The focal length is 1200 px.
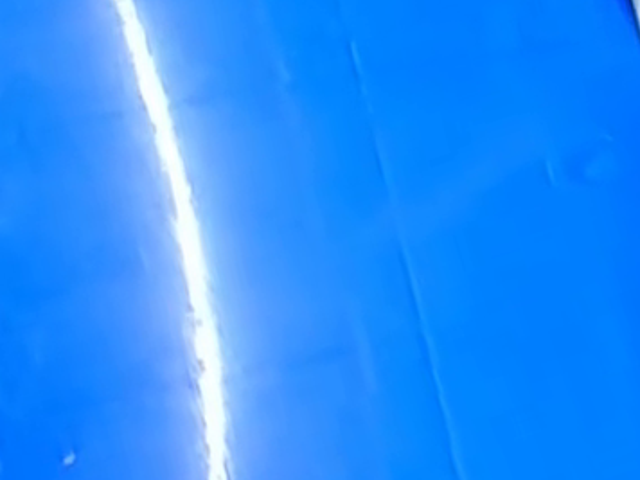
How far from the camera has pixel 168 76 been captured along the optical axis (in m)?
0.263

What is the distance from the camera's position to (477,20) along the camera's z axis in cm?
27.6

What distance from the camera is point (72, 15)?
0.861 feet

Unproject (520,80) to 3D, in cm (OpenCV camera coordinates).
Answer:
(4.5, -3.6, 27.2)

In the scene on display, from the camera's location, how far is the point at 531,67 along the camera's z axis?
273 mm

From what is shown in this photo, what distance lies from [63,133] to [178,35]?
3.5cm

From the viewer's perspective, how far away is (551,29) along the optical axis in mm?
275

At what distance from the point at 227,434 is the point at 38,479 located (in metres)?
0.038

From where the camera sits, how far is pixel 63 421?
0.784 ft

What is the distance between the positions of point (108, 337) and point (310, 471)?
4.9cm

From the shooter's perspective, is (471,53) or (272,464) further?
(471,53)

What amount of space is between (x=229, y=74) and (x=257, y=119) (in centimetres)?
1.2

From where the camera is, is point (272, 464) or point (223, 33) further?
point (223, 33)

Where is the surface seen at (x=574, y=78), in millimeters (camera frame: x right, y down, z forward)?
(57, -36, 272)

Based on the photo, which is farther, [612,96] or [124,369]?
[612,96]

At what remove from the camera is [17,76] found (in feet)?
0.844

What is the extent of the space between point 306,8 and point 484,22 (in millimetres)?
41

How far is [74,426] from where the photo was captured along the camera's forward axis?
23.9 cm

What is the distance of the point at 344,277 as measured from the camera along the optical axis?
0.254 meters

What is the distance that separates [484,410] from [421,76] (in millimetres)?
75

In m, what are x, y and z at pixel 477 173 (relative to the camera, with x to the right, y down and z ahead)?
(0.034, -0.015, 0.265)
